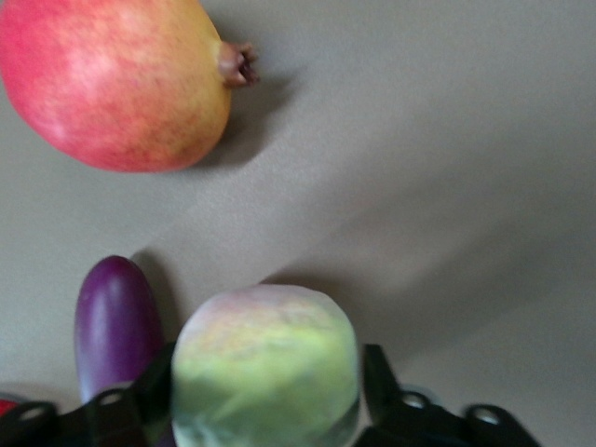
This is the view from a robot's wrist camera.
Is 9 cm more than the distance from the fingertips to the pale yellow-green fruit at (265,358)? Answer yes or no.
Yes
